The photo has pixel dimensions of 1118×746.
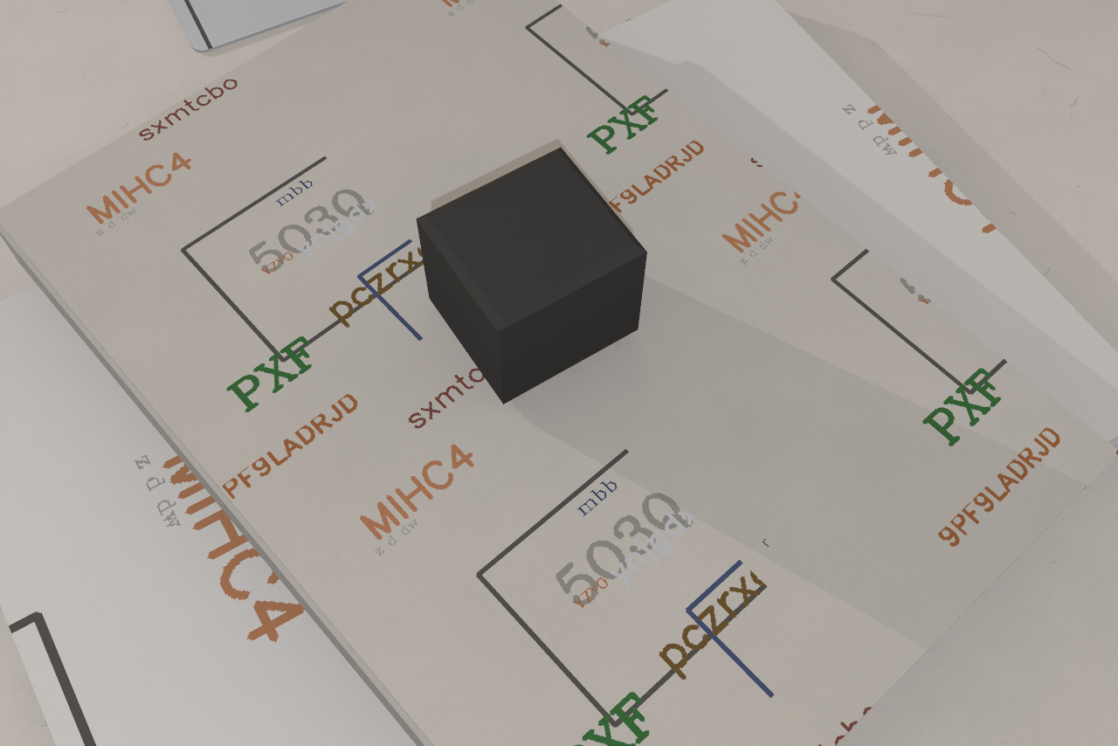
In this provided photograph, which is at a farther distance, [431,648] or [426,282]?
[426,282]

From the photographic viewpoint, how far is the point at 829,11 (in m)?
0.311

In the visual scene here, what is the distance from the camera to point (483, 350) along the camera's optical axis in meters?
0.215

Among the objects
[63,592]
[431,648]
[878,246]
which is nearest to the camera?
[431,648]

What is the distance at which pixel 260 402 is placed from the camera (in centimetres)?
22.4

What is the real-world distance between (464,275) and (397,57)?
8.5 cm

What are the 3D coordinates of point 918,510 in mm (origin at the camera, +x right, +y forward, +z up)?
(64, 214, -25)

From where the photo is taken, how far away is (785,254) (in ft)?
0.791

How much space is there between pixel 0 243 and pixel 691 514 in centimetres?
17.2

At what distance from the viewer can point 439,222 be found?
0.686 ft

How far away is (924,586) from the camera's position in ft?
0.679

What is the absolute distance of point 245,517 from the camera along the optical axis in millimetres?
213

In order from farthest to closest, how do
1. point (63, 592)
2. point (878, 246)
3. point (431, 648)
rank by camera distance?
point (878, 246) → point (63, 592) → point (431, 648)

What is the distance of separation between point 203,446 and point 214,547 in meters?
0.021

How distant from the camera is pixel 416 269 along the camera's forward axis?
0.239 meters

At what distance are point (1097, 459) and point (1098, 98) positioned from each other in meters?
0.120

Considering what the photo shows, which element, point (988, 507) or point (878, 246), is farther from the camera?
point (878, 246)

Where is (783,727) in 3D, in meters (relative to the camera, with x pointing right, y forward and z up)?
(0.037, 0.195, -0.058)

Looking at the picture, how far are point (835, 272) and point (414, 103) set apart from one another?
0.319ft

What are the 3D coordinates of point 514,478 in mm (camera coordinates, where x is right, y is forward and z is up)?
(-8, 217, -19)

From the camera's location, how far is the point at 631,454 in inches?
8.63

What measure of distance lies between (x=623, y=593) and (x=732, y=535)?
0.022 metres
